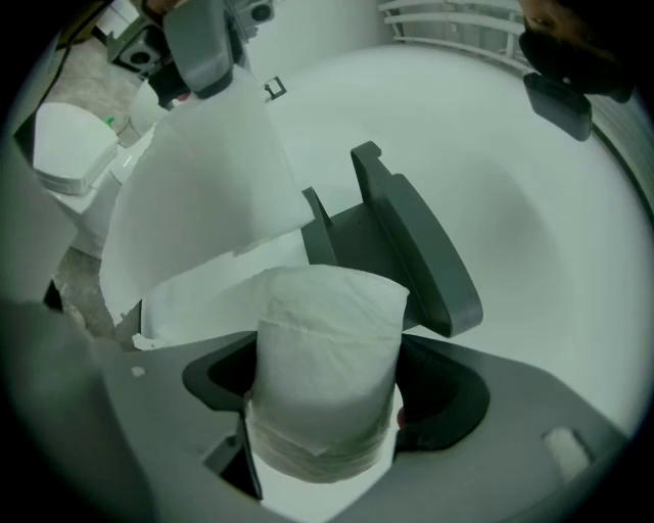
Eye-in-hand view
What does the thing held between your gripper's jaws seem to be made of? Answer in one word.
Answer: Paper
How far does the surface at (454, 324) lie from the point of view of this shot? Use meters. Tell me briefly.
Answer: 0.067 m, roughly.
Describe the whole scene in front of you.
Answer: Your gripper is holding a white roll of what looks like toilet paper, with a loose sheet stretching up to the left towards another gripper-like device. Just beyond it is a dark grey holder against a large, smooth white surface. A white toilet stands on a grey floor in the background on the left, and there are pale rails at the top right.
Does the camera see the white toilet paper roll @ (324, 337) from a shorter distance than the surface at (407, 134)? Return a boolean.
Answer: True
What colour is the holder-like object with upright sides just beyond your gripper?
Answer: Dark grey
